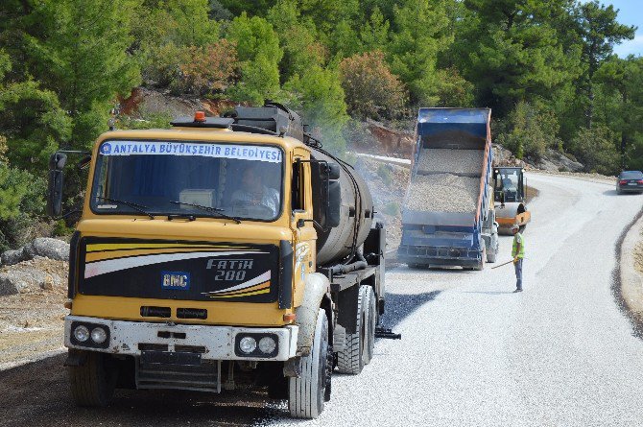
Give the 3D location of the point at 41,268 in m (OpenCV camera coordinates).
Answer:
(-6.73, 1.32, 20.50)

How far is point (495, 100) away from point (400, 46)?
1158cm

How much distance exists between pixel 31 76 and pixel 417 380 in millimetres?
20710

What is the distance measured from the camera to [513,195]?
3547cm

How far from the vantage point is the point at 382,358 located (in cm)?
1202

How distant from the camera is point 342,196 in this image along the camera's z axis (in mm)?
9484

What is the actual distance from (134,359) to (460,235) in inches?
639

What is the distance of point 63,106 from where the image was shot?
28594 millimetres

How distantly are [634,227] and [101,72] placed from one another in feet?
79.6

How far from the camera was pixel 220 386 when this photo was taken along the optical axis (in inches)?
302

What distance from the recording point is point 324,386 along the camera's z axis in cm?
843

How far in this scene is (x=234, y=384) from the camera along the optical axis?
795 cm

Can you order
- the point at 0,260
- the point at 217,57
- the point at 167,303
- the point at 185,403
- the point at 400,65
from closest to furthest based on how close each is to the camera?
the point at 167,303 → the point at 185,403 → the point at 0,260 → the point at 217,57 → the point at 400,65

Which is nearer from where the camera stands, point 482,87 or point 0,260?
point 0,260

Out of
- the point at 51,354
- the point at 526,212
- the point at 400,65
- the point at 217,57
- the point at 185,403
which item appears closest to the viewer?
the point at 185,403

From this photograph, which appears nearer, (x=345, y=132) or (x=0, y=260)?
(x=0, y=260)

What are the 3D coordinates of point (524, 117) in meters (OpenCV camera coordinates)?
(17.48, -8.27, 73.44)

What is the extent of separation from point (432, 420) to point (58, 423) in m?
3.64

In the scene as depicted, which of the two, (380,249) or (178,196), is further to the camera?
(380,249)

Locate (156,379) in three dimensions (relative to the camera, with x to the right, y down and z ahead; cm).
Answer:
(-148, 149, 768)

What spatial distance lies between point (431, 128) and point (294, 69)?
3361 centimetres

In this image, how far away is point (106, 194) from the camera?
775 cm

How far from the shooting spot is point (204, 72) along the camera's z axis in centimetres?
4531
